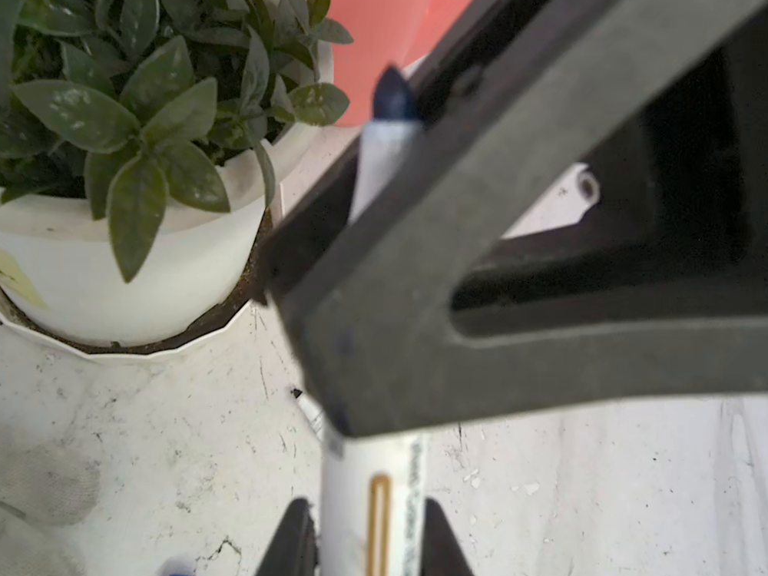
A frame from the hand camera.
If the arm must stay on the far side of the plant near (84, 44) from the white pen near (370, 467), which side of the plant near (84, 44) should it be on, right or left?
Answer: Left
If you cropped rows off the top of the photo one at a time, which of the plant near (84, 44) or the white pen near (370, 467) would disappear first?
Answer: The plant
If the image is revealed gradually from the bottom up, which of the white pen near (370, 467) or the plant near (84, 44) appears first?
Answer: The white pen
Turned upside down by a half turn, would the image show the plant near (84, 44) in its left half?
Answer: No
